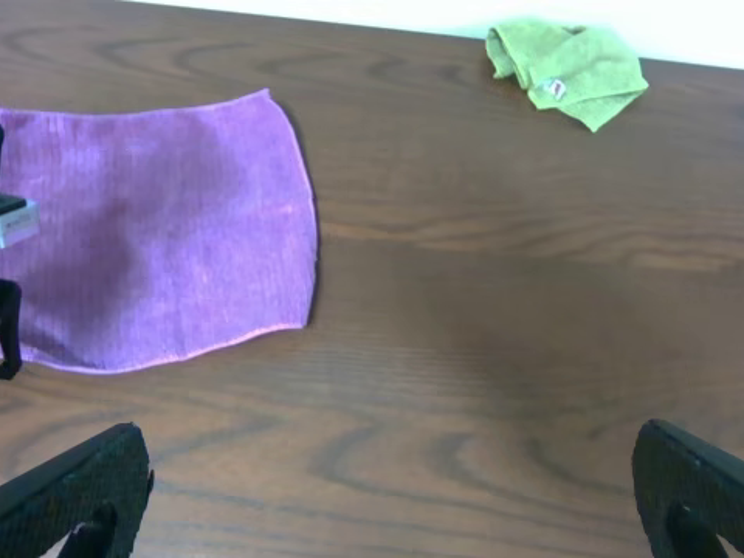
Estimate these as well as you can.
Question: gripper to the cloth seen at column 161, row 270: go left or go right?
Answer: left

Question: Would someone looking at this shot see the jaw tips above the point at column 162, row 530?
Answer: yes

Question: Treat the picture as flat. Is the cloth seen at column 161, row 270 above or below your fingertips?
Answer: above

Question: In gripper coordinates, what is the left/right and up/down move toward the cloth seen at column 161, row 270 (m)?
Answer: left 0.205; down 0.115

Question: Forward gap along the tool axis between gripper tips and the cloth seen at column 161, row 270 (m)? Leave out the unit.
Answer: 0.348

